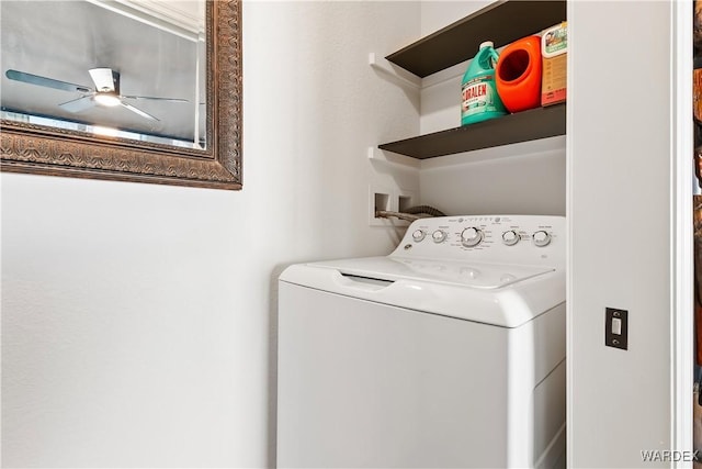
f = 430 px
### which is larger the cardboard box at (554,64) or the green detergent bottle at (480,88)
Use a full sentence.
Out of the cardboard box at (554,64) and the green detergent bottle at (480,88), the one that is bigger in person is the green detergent bottle.

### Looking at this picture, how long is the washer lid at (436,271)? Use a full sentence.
The longest side of the washer lid at (436,271) is approximately 0.68 m.

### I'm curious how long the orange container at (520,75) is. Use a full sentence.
The maximum extent of the orange container at (520,75) is roughly 0.23 m.

